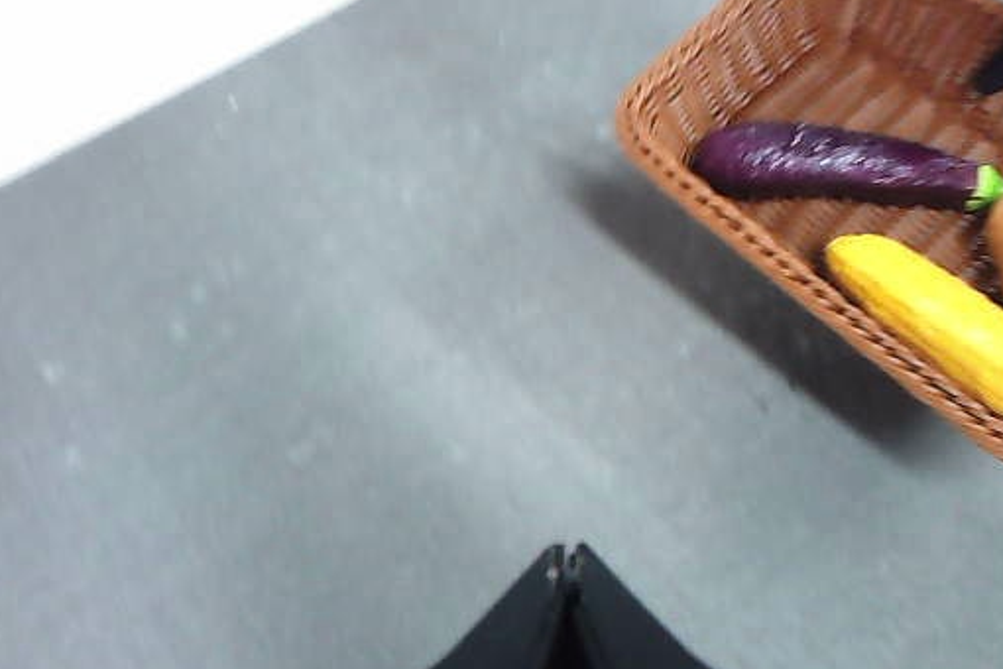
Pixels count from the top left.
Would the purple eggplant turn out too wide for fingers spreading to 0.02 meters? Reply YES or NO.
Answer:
YES
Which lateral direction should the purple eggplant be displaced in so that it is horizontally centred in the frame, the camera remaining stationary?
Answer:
Left
